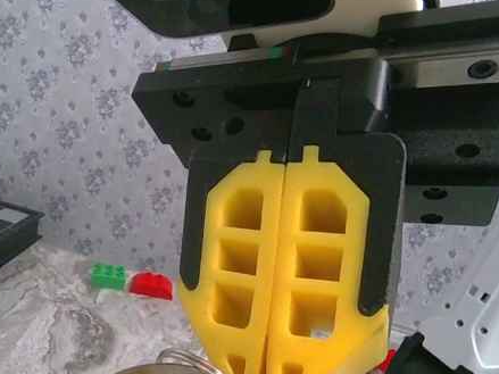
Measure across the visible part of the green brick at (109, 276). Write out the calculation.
Actual size ≈ 4.6 cm
Endpoints: (93, 274), (125, 279)
Size in pixels = √((125 - 93)² + (279 - 274)²) = 32 px
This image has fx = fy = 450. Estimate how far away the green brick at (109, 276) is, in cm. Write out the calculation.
Distance from the camera = focal length · actual size / size in pixels = 450 · 4.6 / 32 = 64.7 cm
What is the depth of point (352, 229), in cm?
9.8
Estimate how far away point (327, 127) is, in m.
0.103
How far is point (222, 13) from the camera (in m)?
0.093
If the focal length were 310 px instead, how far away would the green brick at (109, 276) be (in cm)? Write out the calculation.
Distance from the camera = focal length · actual size / size in pixels = 310 · 4.6 / 32 = 44.6 cm
